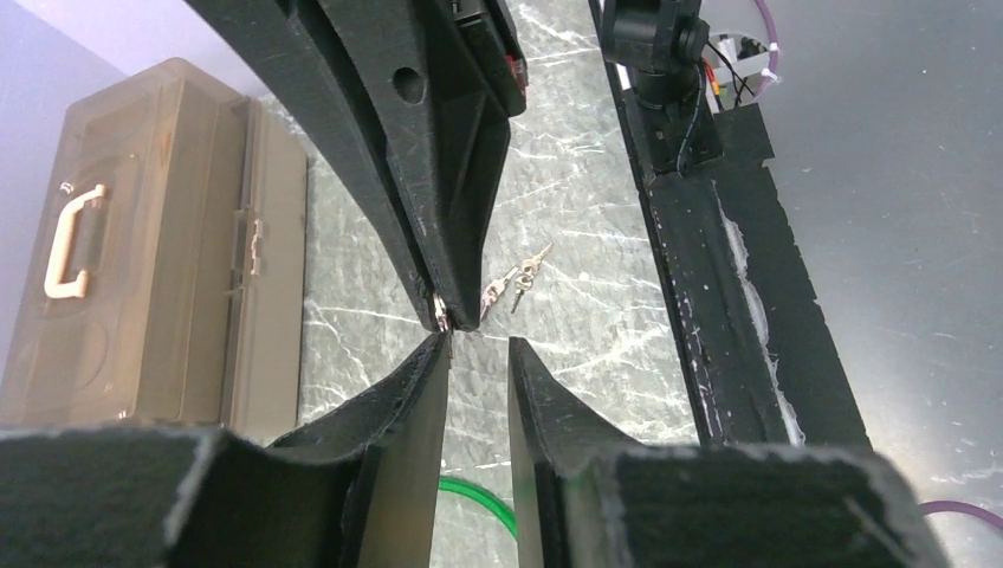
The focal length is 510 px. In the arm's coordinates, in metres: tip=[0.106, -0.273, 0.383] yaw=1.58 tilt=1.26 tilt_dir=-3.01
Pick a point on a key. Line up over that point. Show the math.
Key: pixel (503, 281)
Going straight down, the gripper lands at: (640, 434)
Gap right in the image ≈ -0.133 m
Gap up in the image ≈ 0.165 m
Image right, in the arm's axes = (cos(yaw), sin(yaw)) = (cos(1.58), sin(1.58)) = (-0.009, 1.000)
Image up, in the arm's axes = (-sin(yaw), cos(yaw)) = (-1.000, -0.009)
Move = gap right · image right + gap up · image up = -0.133 · (-0.009, 1.000) + 0.165 · (-1.000, -0.009) = (-0.164, -0.134) m
Goal = tip + move = (0.106, -0.273) + (-0.164, -0.134) = (-0.058, -0.407) m
Distance to move = √((-0.164)² + (-0.134)²) = 0.212 m
Lined up to begin with (within 0.02 m)? 0.212 ≥ 0.02, so no
